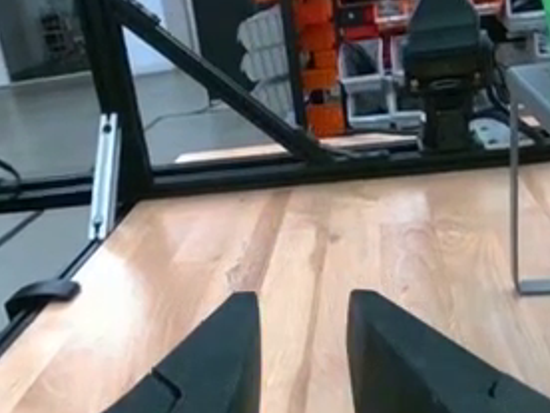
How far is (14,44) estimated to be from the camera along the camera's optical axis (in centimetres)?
434.8

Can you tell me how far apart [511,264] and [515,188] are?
56mm

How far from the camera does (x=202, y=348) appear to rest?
82mm

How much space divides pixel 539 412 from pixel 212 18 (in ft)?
11.913

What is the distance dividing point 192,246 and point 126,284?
0.082m

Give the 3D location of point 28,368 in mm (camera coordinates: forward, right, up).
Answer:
(441, -173, -113)

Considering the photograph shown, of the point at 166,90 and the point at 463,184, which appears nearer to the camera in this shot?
the point at 463,184

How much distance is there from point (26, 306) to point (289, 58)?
6.827 feet

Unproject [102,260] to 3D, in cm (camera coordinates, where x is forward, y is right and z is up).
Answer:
(59.9, -16.3, -5.1)

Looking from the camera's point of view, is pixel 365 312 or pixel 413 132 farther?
pixel 413 132

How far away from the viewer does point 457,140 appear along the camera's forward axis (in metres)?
0.698

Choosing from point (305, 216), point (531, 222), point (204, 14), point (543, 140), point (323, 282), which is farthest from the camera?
point (204, 14)

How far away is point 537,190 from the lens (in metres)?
0.621

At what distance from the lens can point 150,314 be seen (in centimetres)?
49.0

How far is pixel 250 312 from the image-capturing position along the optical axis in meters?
0.095

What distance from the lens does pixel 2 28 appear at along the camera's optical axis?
4311mm

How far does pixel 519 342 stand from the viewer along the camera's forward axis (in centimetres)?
40.4

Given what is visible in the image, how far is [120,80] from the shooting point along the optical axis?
70.1 cm

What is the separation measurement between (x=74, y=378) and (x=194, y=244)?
207 mm

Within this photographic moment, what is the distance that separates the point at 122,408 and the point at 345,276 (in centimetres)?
45.2

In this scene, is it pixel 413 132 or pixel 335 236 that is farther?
pixel 413 132

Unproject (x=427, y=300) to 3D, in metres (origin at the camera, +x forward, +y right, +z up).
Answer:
(0.461, 0.106, -0.066)

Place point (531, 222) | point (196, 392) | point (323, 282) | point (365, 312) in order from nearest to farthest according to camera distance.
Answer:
1. point (196, 392)
2. point (365, 312)
3. point (323, 282)
4. point (531, 222)
